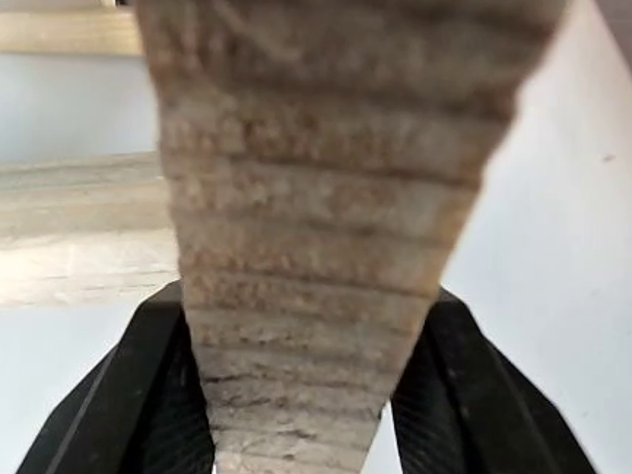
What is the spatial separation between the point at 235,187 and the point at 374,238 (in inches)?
0.70

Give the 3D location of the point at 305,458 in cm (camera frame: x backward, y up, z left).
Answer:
(-7.9, -4.0, 0.2)

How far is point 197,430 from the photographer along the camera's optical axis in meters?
0.068

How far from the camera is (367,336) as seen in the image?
0.201ft

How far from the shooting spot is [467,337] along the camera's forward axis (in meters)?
0.066

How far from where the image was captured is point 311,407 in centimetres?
7.0

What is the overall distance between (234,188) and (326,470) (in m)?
0.059

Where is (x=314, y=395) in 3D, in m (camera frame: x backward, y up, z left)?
(-0.068, -0.025, 0.000)

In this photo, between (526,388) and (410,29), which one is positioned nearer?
(410,29)

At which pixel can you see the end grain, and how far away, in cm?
[307, 253], 5.5 cm

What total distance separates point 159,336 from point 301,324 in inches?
0.84

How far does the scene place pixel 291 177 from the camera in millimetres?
52

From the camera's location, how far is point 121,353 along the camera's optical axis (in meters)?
0.062

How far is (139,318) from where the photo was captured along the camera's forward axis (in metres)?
0.067

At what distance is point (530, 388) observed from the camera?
0.062 metres

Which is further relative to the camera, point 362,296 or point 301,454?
point 301,454

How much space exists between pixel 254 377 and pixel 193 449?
0.015m
